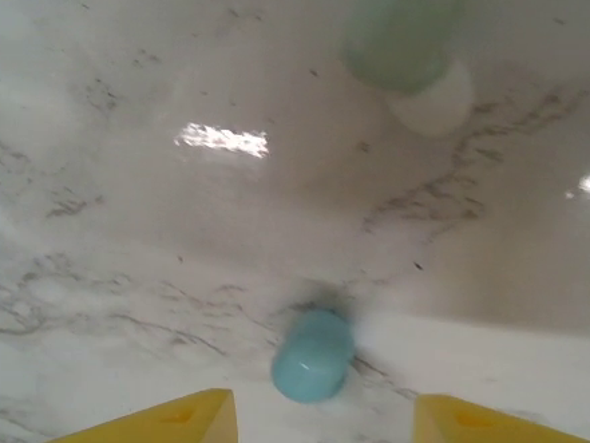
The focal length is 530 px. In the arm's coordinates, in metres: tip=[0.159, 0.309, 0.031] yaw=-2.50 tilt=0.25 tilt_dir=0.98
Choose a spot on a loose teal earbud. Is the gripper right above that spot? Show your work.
Loose teal earbud: at (312, 355)
Where the gripper would land: (342, 354)
Error right in the picture ≈ -0.006 m
Error up in the picture ≈ 0.000 m
Picture right, in the arm's axes = (cos(yaw), sin(yaw)) = (cos(-2.50), sin(-2.50)) = (-0.801, -0.598)
Picture up, in the arm's axes = (-sin(yaw), cos(yaw)) = (0.598, -0.801)
Move = error right · picture right + error up · picture up = -0.006 · (-0.801, -0.598) + 0.000 · (0.598, -0.801) = (0.005, 0.004) m
Target = tip + move = (0.159, 0.309) + (0.005, 0.004) = (0.164, 0.313) m
Length of the move = √(0.005² + 0.004²) = 0.006 m
Lined up (within 0.02 m)? 0.006 < 0.02, so yes
